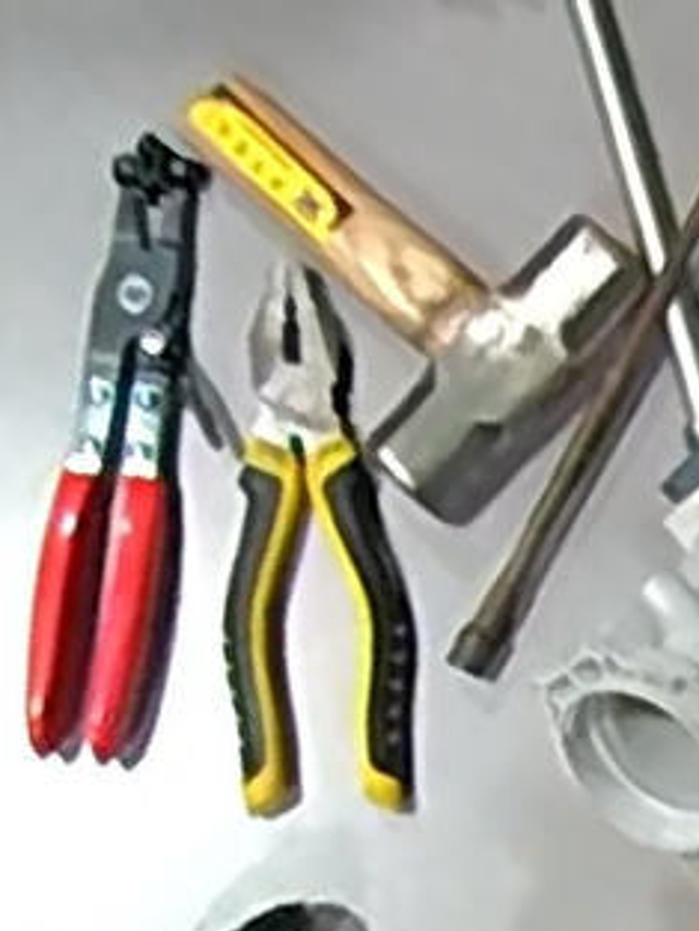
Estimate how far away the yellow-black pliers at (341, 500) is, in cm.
71.1
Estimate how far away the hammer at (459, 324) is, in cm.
71.9
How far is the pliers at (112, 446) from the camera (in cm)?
71.7
